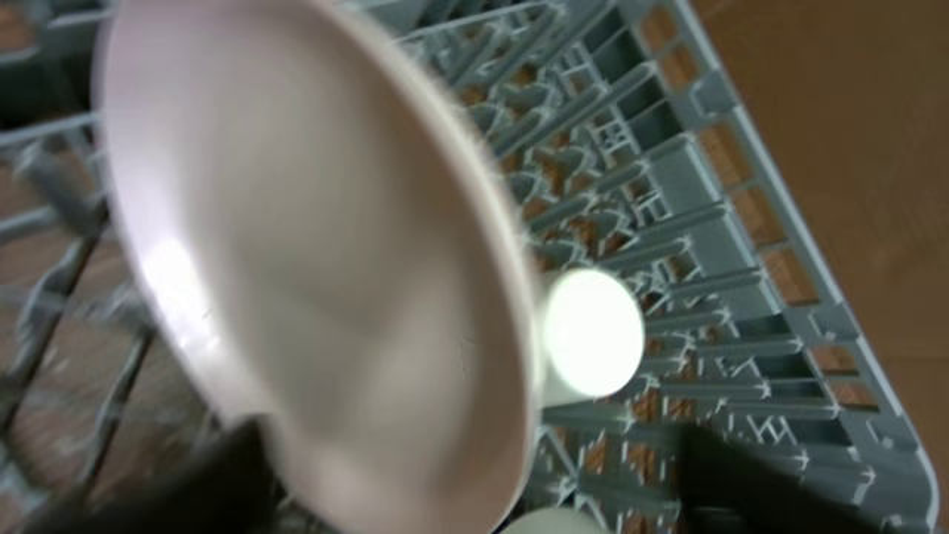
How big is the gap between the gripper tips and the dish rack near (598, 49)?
37.4 centimeters.

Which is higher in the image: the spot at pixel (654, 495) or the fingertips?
The fingertips.

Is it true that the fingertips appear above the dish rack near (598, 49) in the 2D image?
No.

